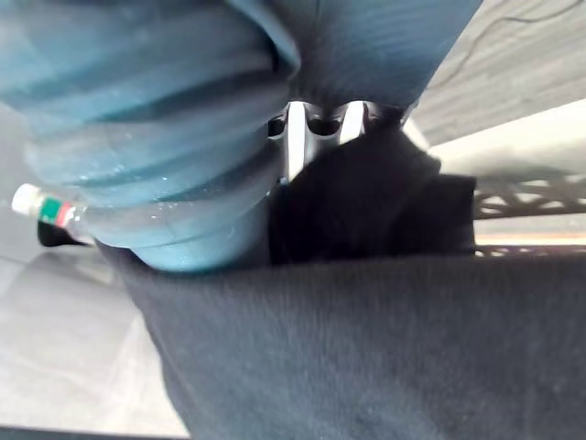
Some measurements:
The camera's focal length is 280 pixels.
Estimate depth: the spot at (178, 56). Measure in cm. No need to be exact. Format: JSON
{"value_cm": 4}
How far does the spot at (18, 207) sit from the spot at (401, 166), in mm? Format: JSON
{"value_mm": 415}
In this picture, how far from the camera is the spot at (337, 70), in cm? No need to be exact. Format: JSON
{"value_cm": 7}
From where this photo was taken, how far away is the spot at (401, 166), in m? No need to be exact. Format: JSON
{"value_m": 0.09}
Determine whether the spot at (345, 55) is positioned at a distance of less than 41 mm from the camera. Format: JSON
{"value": false}
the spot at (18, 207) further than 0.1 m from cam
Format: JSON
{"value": true}
